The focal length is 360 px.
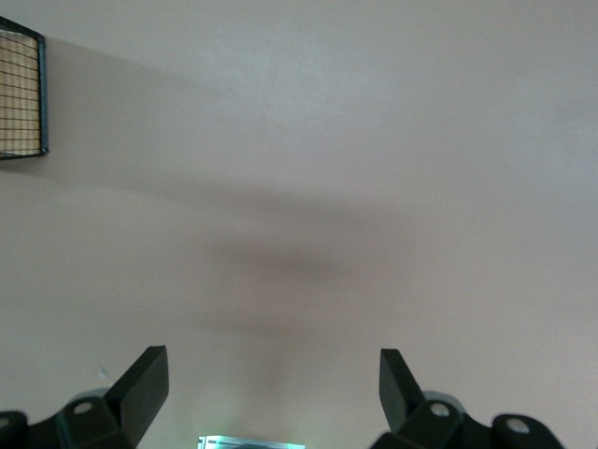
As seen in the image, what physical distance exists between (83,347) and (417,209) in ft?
1.916

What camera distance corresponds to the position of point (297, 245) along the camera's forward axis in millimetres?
566

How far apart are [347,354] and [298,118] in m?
0.396

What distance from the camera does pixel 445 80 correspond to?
51.8cm

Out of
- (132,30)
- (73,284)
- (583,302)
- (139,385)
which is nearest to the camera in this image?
(139,385)

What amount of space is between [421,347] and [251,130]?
1.506ft

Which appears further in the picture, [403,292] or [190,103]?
[403,292]

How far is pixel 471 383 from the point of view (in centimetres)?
65.0

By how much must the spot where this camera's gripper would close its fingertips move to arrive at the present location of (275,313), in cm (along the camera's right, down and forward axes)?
(-3.2, 8.4, 42.8)

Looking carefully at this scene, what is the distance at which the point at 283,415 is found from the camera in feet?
2.108

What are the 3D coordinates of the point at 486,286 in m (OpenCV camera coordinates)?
(0.311, 0.102, 0.604)

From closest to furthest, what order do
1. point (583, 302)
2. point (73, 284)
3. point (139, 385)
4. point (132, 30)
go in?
point (139, 385)
point (132, 30)
point (73, 284)
point (583, 302)

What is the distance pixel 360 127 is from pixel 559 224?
367 millimetres

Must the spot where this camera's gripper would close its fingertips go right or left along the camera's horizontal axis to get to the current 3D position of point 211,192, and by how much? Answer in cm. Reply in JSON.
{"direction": "left", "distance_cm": 12.3}

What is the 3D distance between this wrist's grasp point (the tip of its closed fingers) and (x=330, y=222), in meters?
0.405

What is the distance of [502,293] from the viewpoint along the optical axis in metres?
0.609

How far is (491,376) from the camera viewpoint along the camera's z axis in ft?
2.129

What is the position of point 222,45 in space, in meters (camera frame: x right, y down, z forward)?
(-0.107, -0.246, 0.490)

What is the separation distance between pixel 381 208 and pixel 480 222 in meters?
0.165

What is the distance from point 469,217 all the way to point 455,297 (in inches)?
5.46

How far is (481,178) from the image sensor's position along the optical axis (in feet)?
1.827

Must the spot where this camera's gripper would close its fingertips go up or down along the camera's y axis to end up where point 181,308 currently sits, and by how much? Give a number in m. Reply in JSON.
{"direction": "down", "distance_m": 0.072}

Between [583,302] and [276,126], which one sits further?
[583,302]

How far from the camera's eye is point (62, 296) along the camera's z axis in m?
0.565

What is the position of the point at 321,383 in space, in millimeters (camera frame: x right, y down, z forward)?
(36, 276, 631)

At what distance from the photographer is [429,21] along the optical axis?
49.7 cm

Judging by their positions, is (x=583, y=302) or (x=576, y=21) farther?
(x=583, y=302)
